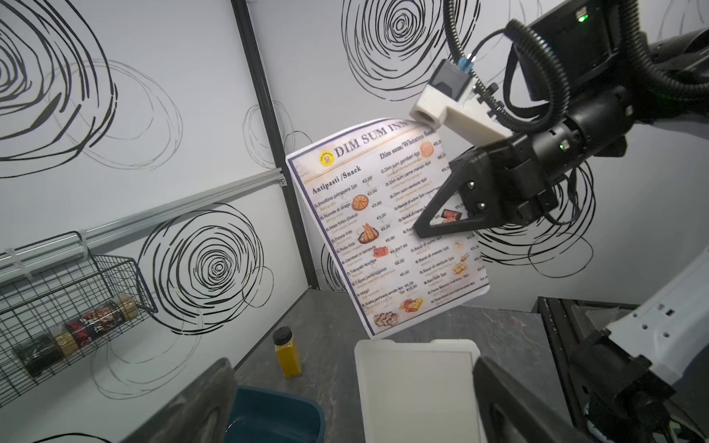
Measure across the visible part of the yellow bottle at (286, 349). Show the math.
Actual size ≈ 11.6 cm
Edges: (279, 327), (295, 375)
Size in pixels = √((295 − 279)² + (375 − 327)²) = 51 px
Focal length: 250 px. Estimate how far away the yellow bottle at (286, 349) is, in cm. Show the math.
Depth = focal length × actual size / size in pixels = 250 × 11.6 / 51 = 56.9 cm
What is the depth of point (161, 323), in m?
0.547
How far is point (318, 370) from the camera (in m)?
0.593
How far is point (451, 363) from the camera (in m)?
0.329
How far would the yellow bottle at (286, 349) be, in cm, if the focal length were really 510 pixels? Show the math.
Depth = focal length × actual size / size in pixels = 510 × 11.6 / 51 = 116.0 cm
